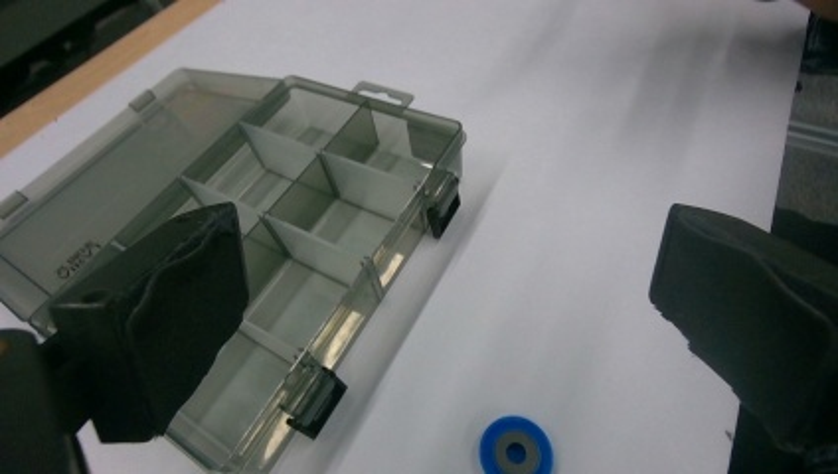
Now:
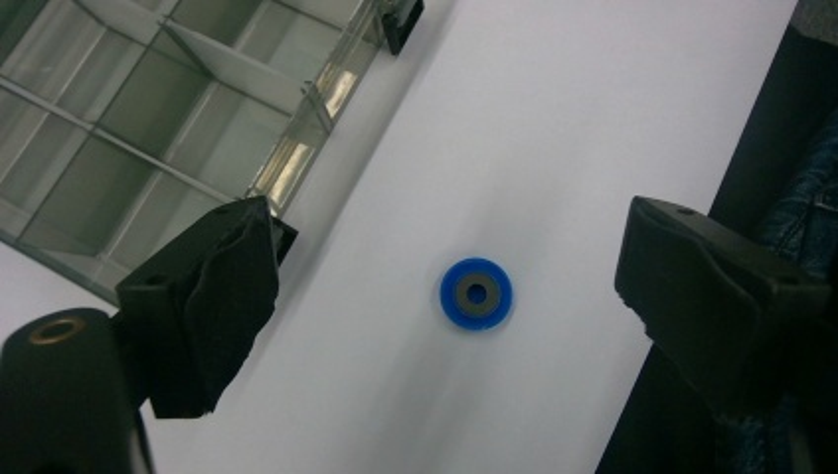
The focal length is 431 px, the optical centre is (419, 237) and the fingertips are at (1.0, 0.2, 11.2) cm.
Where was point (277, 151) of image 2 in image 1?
[336, 312]
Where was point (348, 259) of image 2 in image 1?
[391, 416]
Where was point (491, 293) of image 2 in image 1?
[530, 453]
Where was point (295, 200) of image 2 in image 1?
[347, 358]
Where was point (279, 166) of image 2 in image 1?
[336, 326]
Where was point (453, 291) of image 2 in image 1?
[493, 450]
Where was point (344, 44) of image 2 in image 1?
[396, 230]
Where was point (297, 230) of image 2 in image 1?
[346, 384]
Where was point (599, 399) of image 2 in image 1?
out of view
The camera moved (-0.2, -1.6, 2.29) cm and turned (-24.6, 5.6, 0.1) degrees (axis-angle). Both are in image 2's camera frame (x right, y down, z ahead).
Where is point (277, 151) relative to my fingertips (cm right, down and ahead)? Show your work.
Match in image 1: (336, 312)
Lens distortion: small
With the camera's turn undone = (336, 312) rotated by (24.6, -5.6, -0.1) degrees = (289, 123)
Disparity in y = 123 - 151 = -28 px
Pixels from centre = 123 - 237 = -114 px
Depth = (focal length · move down - pixels from centre · move ahead) / disparity = (431 · (-1.6) - (-114) · 2.29) / (-28) = (-689.6 - (-261.06)) / (-28) = -428.54 / (-28) = 15.3 cm
Right of the camera = (x - centre x) · depth / focal length = (277 - 419) · 15.3 / 431 = -5.0 cm
Down from the camera = (y - centre y) · depth / focal length = (151 - 237) · 15.3 / 431 = -3.1 cm
From the fingertips = (right, down, depth) - fingertips = (-5.0, -3.1, 15.3) - (1.0, 0.2, 11.2) = (-6.0, -3.3, 4.1) cm
Between the fingers? no
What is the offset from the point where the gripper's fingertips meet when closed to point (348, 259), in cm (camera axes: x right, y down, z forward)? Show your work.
Match in image 1: (391, 416)
Lens distortion: small
With the camera's turn undone = (391, 416) rotated by (24.6, -5.6, -0.1) degrees = (352, 222)
Disparity in y = 222 - 259 = -37 px
Pixels from centre = 222 - 237 = -15 px
Depth = (focal length · move down - pixels from centre · move ahead) / disparity = (431 · (-1.6) - (-15) · 2.29) / (-37) = (-689.6 - (-34.35)) / (-37) = -655.25 / (-37) = 17.7 cm
Right of the camera = (x - centre x) · depth / focal length = (348 - 419) · 17.7 / 431 = -2.9 cm
Down from the camera = (y - centre y) · depth / focal length = (259 - 237) · 17.7 / 431 = 0.9 cm
From the fingertips = (right, down, depth) - fingertips = (-2.9, 0.9, 17.7) - (1.0, 0.2, 11.2) = (-3.9, 0.7, 6.5) cm
Between the fingers? no
